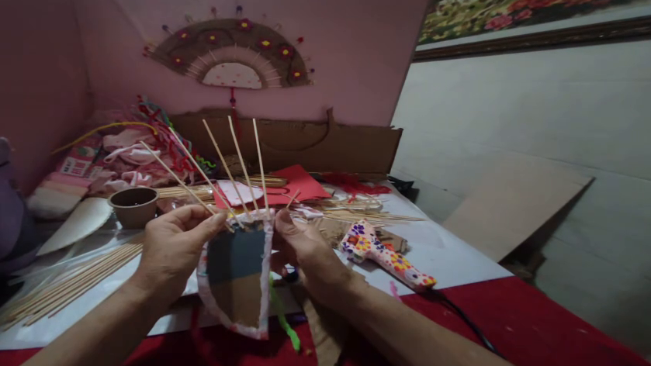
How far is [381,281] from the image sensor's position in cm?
38.0

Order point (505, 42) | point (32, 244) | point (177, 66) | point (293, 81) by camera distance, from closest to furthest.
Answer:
point (32, 244) → point (177, 66) → point (293, 81) → point (505, 42)

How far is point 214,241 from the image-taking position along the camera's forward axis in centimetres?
26.2

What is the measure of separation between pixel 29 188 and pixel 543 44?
6.015ft

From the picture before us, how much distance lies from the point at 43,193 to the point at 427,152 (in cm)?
183.1

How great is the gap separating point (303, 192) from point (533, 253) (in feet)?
4.583

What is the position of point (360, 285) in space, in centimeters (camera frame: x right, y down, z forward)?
(2.6, 12.3, 27.2)

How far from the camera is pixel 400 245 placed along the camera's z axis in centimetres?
45.6

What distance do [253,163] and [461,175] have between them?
4.458 feet

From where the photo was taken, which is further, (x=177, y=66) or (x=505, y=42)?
(x=505, y=42)

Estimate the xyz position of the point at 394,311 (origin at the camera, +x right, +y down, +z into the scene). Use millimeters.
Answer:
(51, 142, 265)

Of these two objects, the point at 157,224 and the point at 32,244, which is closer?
the point at 157,224

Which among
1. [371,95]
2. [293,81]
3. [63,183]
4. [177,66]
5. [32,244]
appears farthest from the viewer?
[371,95]

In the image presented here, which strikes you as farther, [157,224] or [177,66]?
[177,66]

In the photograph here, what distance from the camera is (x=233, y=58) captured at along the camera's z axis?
458mm

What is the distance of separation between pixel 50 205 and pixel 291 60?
606 millimetres

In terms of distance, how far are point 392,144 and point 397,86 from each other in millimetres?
211

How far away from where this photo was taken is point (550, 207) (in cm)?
141.7

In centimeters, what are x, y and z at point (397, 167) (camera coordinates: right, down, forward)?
(49.0, -16.7, 199.4)

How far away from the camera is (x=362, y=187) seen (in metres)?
0.658

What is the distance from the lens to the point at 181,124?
0.516m

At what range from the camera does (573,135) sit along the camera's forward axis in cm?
128.5

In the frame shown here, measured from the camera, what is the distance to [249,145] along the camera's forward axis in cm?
58.6
